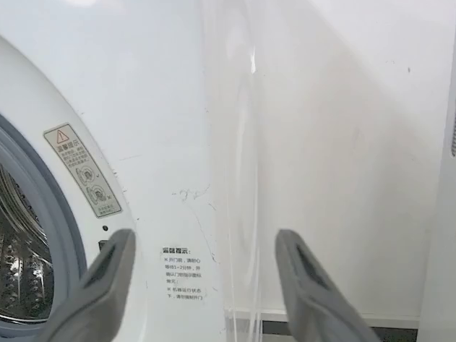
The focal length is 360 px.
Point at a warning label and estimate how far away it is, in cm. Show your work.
Pixel: (60, 137)
Opposite edges: (55, 128), (112, 214)
Size in pixels = √((112 - 55)² + (214 - 128)²) = 103 px
Actual size ≈ 8.2 cm
Depth = focal length × actual size / size in pixels = 360 × 8.2 / 103 = 28.7 cm
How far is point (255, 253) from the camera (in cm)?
65.9
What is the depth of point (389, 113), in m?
0.678
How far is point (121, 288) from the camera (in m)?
0.094
